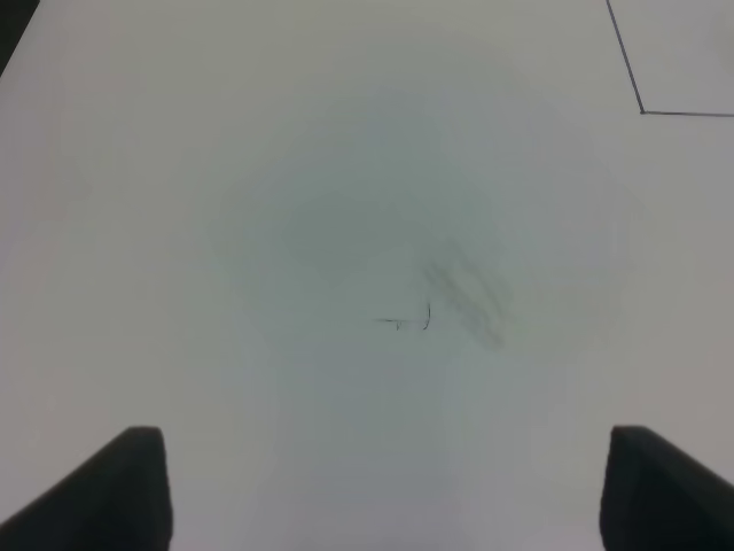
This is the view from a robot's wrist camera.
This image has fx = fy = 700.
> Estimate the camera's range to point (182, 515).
33.2 centimeters, roughly.
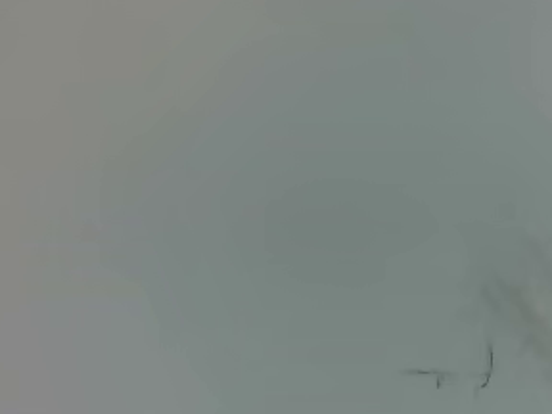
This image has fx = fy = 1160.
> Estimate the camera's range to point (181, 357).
39.6 centimeters, roughly.
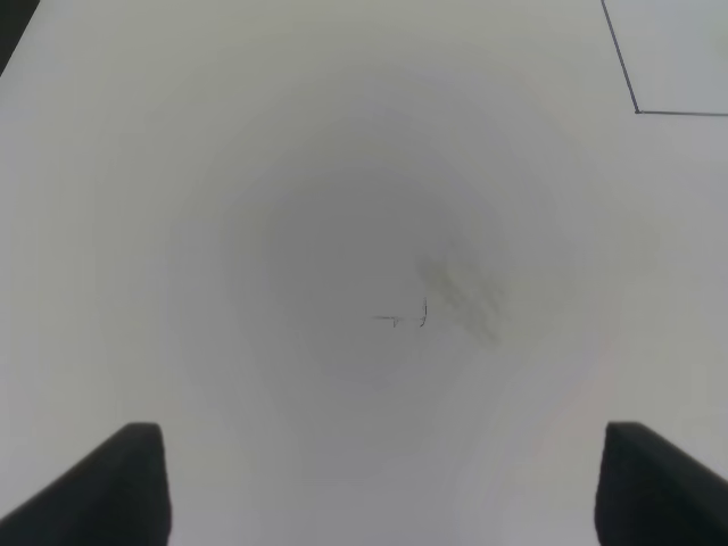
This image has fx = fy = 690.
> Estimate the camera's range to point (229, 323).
38.8 centimeters, roughly.
